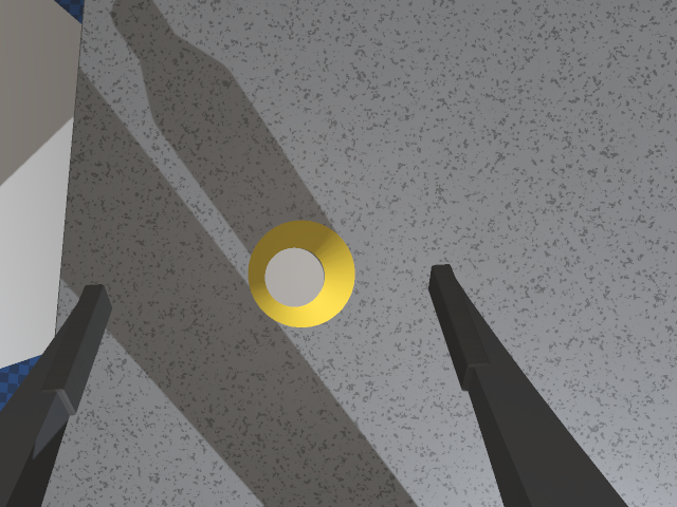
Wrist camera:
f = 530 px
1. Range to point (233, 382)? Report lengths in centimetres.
Maybe 40.7 centimetres.
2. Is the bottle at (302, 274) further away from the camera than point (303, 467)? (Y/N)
N.
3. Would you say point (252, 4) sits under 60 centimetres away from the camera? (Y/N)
Y.
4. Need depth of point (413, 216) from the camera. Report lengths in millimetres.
Point (413, 216) sits about 405 millimetres away.
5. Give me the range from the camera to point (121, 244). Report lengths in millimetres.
Its depth is about 408 millimetres.
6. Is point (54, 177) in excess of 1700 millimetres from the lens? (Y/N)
N.
